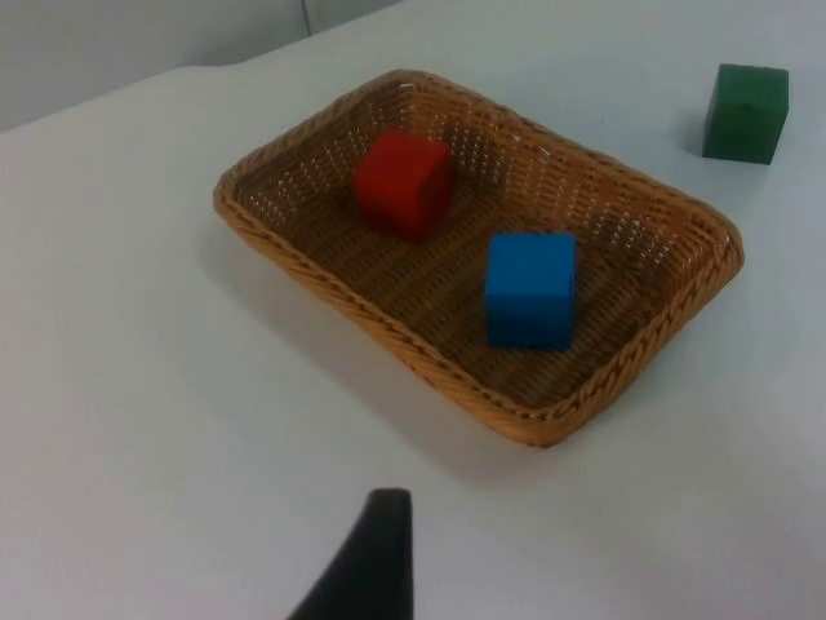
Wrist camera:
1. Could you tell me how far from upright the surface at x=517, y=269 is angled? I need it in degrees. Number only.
89
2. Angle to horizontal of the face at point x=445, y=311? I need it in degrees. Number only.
1
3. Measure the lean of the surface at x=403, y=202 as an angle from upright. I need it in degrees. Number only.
0
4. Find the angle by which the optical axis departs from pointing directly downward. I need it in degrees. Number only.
41
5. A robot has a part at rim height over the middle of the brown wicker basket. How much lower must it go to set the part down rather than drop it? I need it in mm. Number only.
55
